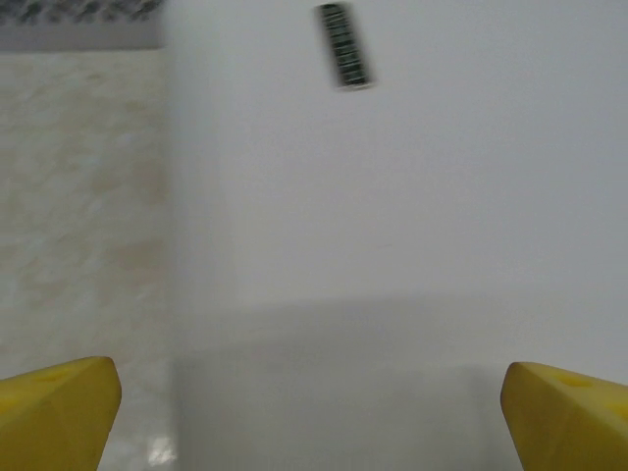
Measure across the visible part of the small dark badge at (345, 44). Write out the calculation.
Physical size ≈ 1.3 cm
Endpoints: (330, 49), (357, 41)
Size in the image = √((357 − 330)² + (49 − 41)²) = 28 px
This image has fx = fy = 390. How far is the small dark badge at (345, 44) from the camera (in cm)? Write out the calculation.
Distance from the camera = focal length × physical size ÷ size in the image = 390 × 1.3 ÷ 28 = 18.1 cm
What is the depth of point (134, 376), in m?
0.312
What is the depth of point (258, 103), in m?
0.161
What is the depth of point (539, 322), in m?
0.128
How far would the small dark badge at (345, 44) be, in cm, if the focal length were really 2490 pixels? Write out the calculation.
Distance from the camera = focal length × physical size ÷ size in the image = 2490 × 1.3 ÷ 28 = 115.6 cm
